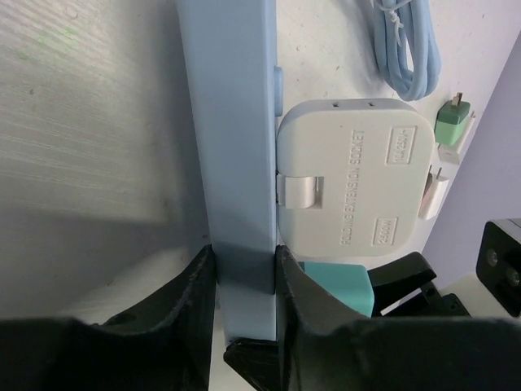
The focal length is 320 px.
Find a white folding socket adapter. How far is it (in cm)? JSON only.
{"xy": [350, 187], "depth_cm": 12.7}
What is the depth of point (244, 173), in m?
0.118
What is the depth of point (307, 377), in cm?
6.4
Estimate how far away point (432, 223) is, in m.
0.598
